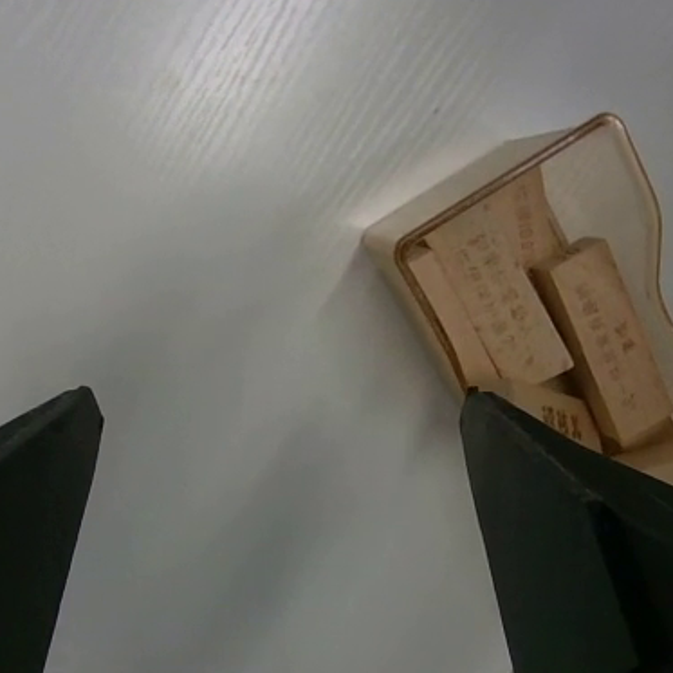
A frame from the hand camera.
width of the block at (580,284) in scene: 0.03 m.
